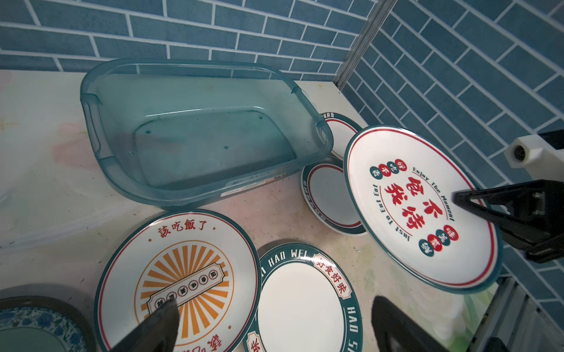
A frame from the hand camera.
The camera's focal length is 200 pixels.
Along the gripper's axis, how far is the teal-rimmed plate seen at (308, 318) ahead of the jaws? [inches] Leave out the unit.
4.4
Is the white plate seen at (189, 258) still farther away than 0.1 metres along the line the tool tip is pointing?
Yes.
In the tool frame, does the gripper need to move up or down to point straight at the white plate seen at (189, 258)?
down
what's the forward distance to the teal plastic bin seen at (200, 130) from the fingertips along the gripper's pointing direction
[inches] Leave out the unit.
12.7
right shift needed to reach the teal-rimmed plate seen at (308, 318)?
Yes.
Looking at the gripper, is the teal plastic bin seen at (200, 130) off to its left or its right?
left
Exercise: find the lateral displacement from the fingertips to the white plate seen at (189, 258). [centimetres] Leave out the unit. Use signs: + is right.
-11.7
